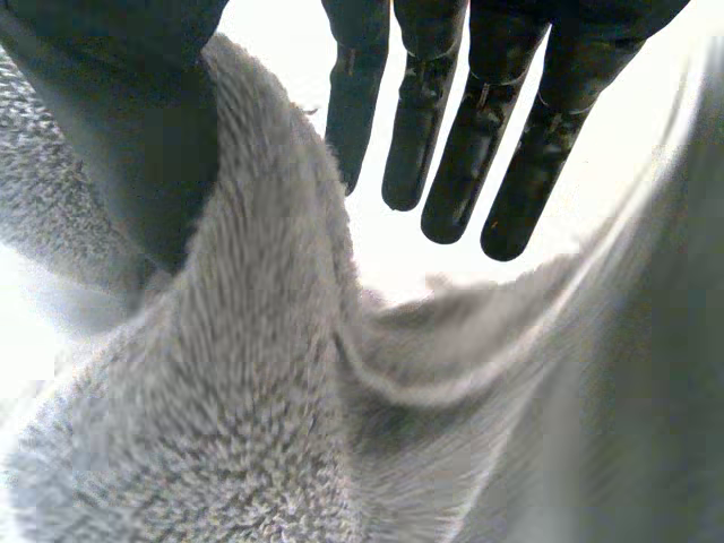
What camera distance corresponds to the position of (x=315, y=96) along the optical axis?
0.666 meters
